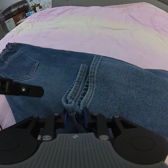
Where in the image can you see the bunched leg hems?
[77, 95]

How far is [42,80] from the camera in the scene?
0.750ft

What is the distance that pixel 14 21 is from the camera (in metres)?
1.138

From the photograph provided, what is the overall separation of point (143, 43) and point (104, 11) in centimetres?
46.8

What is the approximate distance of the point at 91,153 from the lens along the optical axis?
43 millimetres

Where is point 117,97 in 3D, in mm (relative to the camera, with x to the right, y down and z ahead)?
(61, 23, 168)

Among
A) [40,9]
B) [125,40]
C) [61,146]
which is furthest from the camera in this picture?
[40,9]

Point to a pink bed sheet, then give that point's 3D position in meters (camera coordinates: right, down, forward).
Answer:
(89, 28), at (0.034, -0.273, 0.419)

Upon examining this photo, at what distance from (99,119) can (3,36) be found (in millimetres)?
3250

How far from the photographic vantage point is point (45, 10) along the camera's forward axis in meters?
0.676

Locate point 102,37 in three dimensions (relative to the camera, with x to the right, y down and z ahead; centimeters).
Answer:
(7.8, -18.9, 35.8)

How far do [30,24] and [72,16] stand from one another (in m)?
0.384

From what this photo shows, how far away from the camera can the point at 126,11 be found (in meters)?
0.558

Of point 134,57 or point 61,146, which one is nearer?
point 61,146

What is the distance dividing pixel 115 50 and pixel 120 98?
0.204 m

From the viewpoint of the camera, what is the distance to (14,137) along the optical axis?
4.4cm

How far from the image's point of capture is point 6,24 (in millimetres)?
1274

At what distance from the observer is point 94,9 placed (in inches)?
23.87

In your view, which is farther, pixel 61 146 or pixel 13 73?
pixel 13 73
